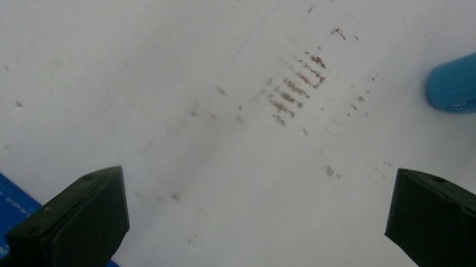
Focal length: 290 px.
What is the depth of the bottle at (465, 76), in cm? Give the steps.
Physical size ≈ 4.8 cm
Edges: (465, 56), (465, 111)
Apparent size = 111 − 56 = 55 px
Depth = focal length × physical size ÷ apparent size = 290 × 4.8 ÷ 55 = 25.3 cm
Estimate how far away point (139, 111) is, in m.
0.249
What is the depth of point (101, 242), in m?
0.077
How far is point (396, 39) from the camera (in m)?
0.270
